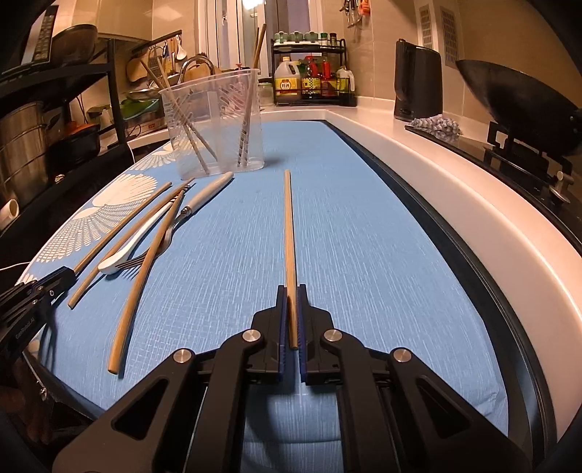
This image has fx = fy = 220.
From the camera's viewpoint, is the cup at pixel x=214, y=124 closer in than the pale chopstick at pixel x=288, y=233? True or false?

false

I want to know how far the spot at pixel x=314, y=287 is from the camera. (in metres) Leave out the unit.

0.136

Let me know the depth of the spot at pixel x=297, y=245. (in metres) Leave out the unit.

0.171

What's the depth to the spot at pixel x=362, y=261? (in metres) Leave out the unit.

0.153

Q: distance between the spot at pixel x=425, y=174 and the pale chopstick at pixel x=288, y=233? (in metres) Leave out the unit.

0.145

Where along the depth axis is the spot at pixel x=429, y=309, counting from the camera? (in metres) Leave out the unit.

0.113

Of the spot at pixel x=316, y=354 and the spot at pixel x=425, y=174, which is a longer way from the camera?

spot at pixel x=425, y=174

